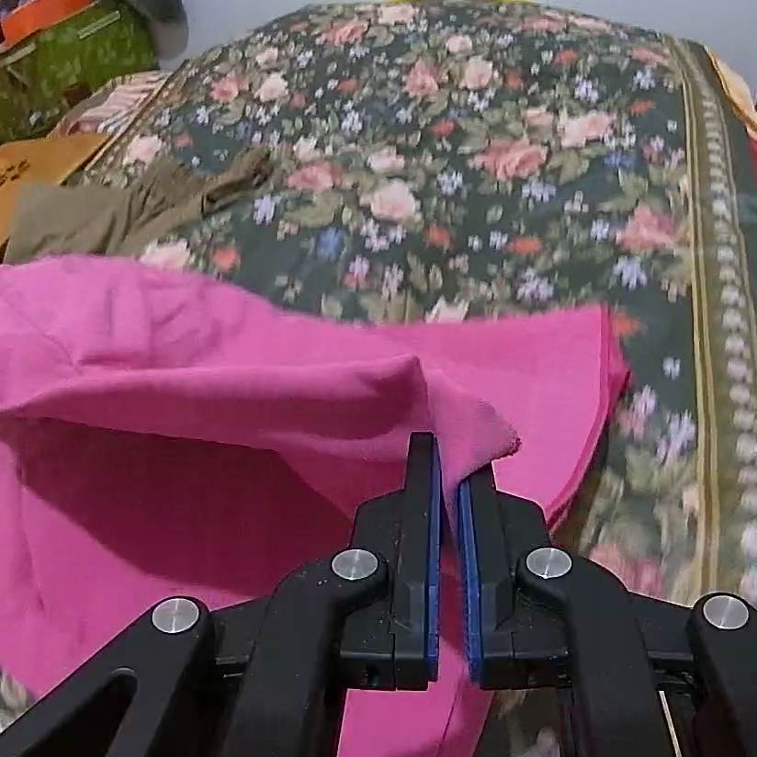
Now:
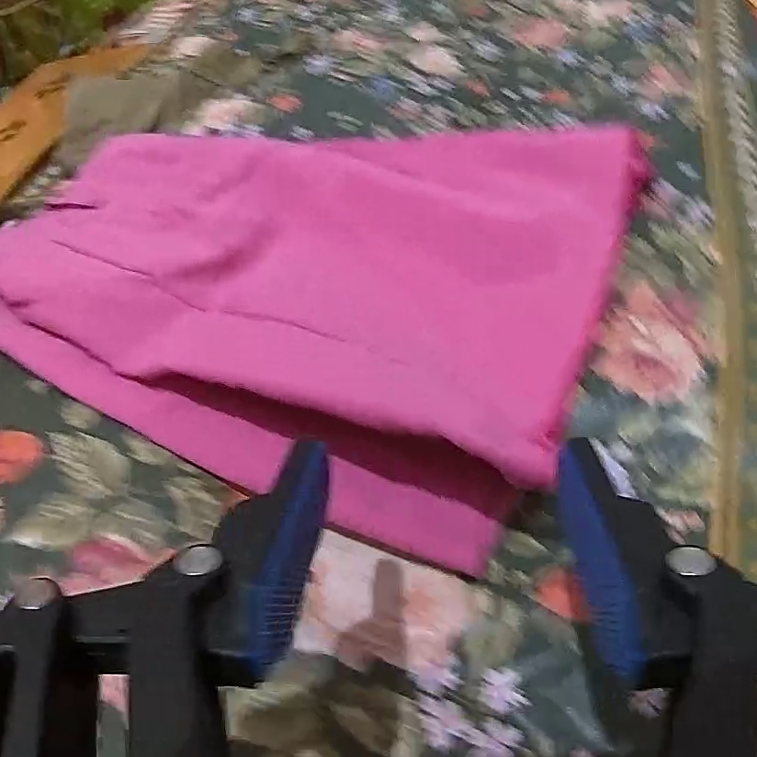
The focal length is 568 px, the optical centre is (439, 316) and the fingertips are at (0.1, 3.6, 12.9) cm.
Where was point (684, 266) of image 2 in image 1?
[660, 524]
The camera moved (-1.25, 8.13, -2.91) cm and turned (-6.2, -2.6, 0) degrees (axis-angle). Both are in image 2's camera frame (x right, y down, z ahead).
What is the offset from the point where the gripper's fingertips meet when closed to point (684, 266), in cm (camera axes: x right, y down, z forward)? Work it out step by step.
Same point in image 1: (660, 524)
Lens distortion: too large to triangulate
Estimated depth ≈ 23.8 cm
Right of the camera ≈ 11.0 cm
Down from the camera ≈ -2.2 cm
Offset = (right, down, depth) - fingertips = (11.0, -2.2, 23.8) - (0.1, 3.6, 12.9) = (10.9, -5.8, 10.9) cm
Between the fingers? no
